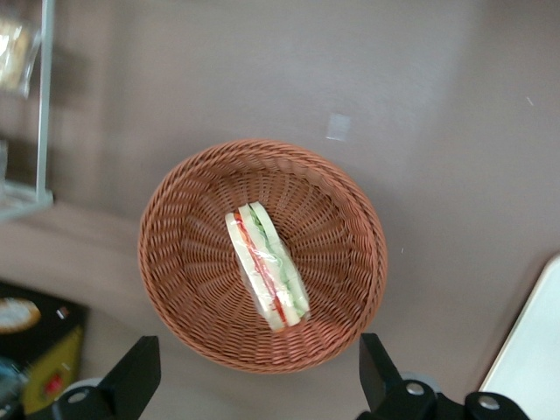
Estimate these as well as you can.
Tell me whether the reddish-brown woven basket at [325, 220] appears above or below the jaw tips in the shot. The reddish-brown woven basket at [325, 220] appears above the jaw tips in the shot.
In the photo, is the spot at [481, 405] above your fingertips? Nope.
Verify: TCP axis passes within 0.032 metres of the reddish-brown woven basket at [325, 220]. Nope
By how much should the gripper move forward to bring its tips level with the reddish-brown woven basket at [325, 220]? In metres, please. 0.263 metres or so.
